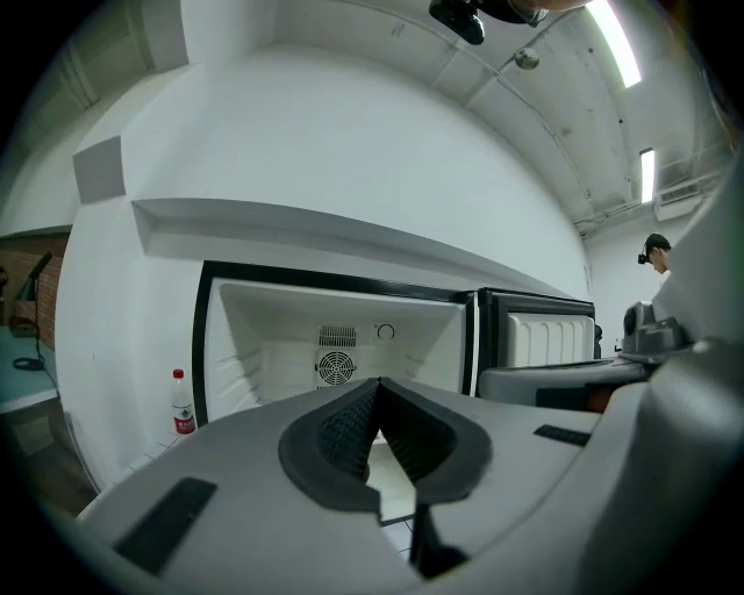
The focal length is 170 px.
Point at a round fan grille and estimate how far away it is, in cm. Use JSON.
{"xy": [336, 367], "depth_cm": 38.9}
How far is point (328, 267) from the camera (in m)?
0.576
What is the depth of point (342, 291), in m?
0.220
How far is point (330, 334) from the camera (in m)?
0.401
